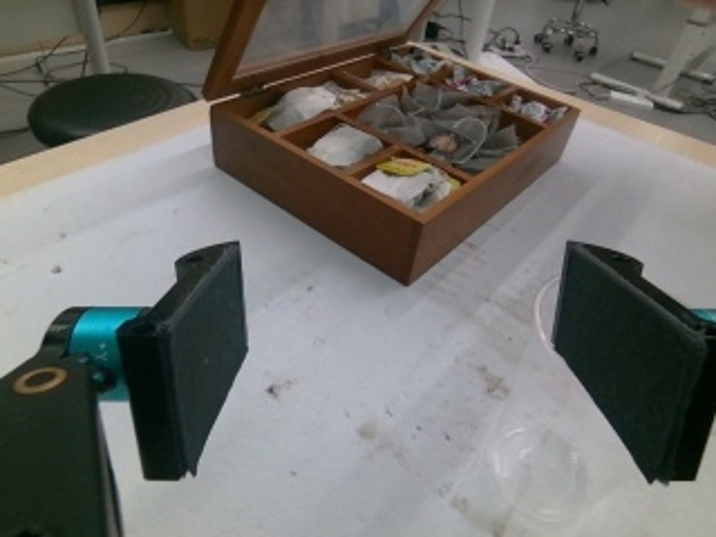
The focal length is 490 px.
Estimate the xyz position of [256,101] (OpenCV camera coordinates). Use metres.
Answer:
(-0.080, -0.130, 0.379)

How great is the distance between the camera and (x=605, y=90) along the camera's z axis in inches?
97.86

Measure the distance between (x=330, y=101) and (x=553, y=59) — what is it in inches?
114.67

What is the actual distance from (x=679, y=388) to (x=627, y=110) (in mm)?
2695

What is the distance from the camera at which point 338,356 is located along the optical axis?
0.262m

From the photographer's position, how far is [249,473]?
211 millimetres

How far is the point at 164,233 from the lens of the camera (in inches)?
12.69

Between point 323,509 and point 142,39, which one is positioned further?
point 142,39

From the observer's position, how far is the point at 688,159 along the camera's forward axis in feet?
1.656

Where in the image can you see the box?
(332, 195)

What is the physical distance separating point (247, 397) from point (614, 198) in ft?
1.177

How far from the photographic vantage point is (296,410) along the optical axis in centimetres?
23.6

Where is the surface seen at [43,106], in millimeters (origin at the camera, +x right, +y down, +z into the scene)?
(-595, -307, 912)

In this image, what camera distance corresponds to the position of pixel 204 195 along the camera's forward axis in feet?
1.175

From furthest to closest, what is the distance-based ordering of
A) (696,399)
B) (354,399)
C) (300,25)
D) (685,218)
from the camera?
(685,218), (300,25), (354,399), (696,399)

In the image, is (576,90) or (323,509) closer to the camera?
(323,509)

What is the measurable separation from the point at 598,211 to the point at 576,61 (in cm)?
290.4

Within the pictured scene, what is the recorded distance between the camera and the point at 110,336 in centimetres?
8.0
